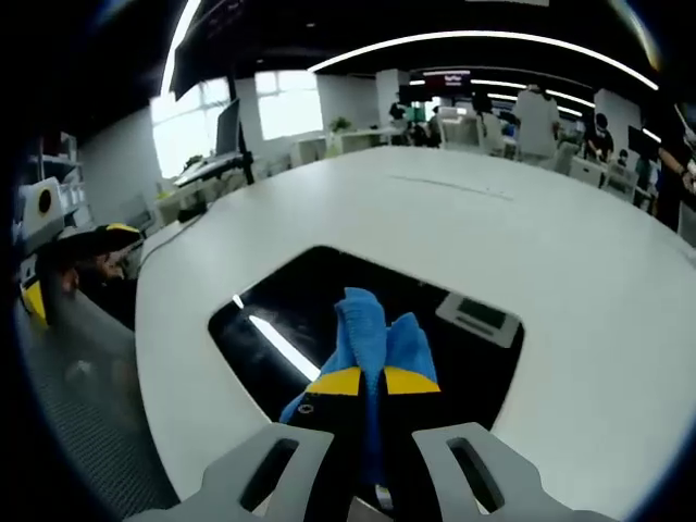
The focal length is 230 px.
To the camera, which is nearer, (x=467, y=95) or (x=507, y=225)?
(x=507, y=225)

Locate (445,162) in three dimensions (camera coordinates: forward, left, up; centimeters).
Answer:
(65.6, -27.2, 33.8)

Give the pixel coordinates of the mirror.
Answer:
(293, 298)

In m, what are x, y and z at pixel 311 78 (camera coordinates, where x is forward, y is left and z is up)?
(4.176, 1.234, 4.649)

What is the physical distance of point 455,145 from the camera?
1.839 meters

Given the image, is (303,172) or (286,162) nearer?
(303,172)

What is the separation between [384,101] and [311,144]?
3.189 metres

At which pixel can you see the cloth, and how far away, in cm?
[375, 326], 11.8 cm

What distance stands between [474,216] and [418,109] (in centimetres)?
400.7

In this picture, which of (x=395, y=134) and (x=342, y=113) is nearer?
(x=395, y=134)

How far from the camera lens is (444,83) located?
2.034 meters

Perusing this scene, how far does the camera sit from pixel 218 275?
24.3 cm

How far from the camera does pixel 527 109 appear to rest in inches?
50.21

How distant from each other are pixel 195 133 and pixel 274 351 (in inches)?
191.12

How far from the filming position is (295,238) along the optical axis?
0.296 m

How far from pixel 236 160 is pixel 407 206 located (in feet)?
2.249

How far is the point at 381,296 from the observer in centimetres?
18.3

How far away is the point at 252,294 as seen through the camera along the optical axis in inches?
7.92

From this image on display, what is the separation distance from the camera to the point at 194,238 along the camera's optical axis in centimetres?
36.2
